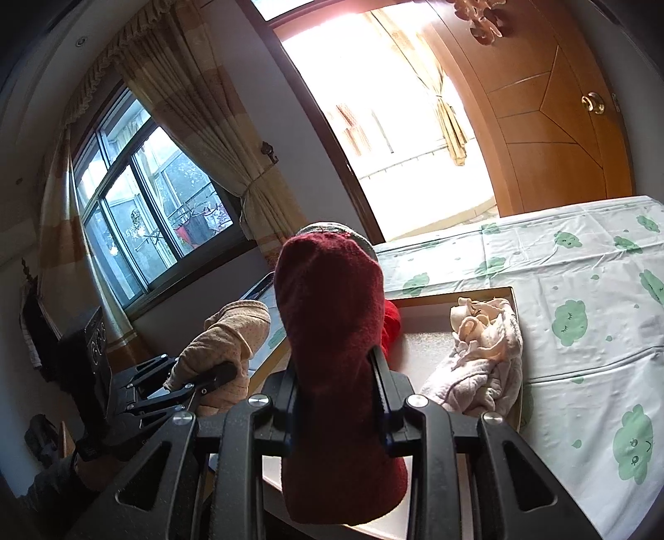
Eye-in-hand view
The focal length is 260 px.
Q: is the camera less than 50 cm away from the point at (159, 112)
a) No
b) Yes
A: a)
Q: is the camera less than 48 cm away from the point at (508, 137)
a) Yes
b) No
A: b)
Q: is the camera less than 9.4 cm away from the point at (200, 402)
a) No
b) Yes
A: a)
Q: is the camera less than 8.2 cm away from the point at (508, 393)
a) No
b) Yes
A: a)
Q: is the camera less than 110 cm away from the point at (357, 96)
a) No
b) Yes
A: a)
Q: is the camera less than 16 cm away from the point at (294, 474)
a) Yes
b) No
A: a)
